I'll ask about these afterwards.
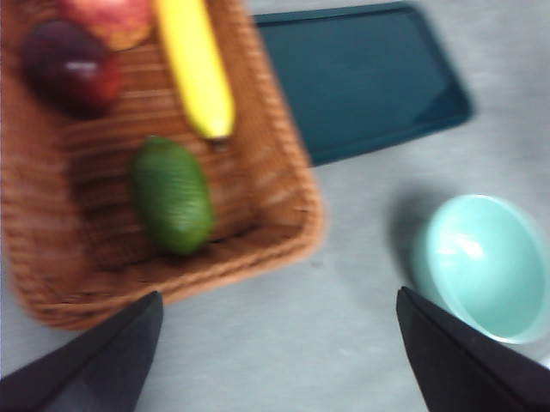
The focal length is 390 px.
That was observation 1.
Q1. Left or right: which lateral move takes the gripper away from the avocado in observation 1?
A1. Right.

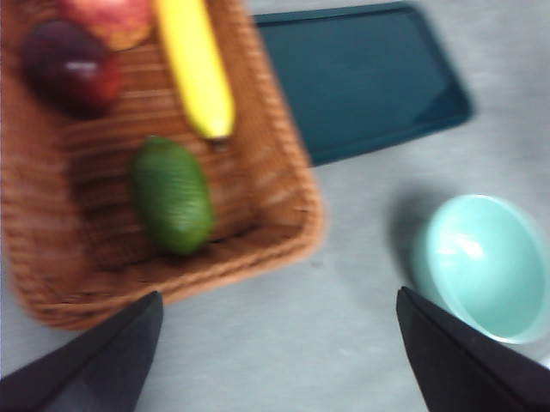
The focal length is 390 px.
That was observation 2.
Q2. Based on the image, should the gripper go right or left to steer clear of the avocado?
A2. Right.

